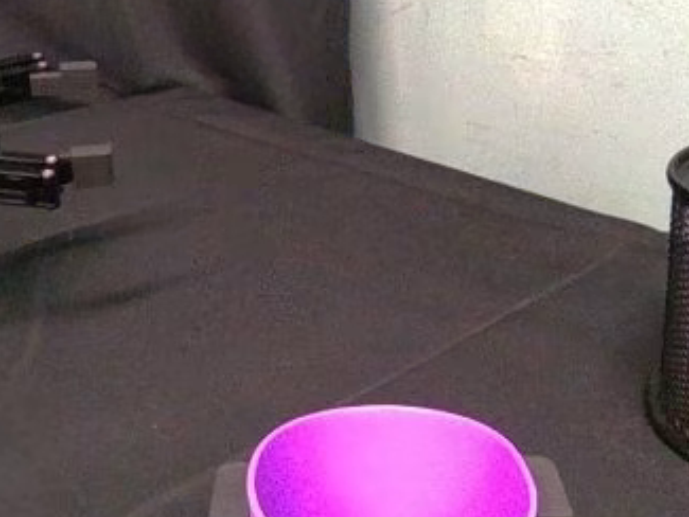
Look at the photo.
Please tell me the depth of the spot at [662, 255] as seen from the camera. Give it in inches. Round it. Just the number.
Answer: 17
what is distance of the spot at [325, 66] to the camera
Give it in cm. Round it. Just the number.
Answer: 94
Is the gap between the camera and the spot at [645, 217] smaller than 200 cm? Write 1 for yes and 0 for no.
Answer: 1
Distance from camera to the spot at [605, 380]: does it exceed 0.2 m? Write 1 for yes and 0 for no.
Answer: 1
